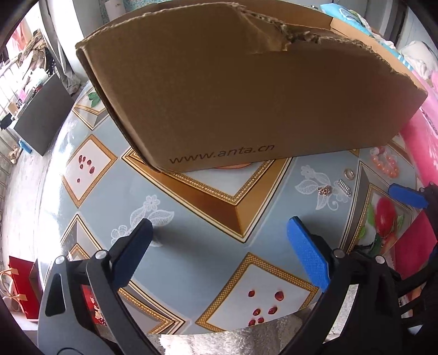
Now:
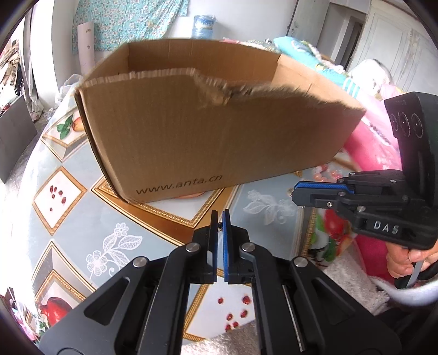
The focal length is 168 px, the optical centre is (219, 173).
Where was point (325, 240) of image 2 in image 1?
[372, 237]
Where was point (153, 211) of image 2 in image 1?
[190, 183]
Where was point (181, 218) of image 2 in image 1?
[221, 192]
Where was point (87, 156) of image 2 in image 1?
hidden
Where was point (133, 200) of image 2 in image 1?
[166, 169]
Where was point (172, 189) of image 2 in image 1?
[213, 159]
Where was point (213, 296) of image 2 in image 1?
[244, 287]
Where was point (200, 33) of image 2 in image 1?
out of view
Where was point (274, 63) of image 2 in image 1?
[327, 25]
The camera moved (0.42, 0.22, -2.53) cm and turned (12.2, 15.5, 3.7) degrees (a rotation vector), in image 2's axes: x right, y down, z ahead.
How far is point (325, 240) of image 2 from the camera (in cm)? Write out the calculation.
In image 1: (372, 237)
Lens distortion: too large to triangulate
Estimated depth: about 14.8 cm
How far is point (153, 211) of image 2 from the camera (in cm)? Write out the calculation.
In image 1: (190, 183)
Lens distortion: too large to triangulate
Estimated depth: about 14.1 cm
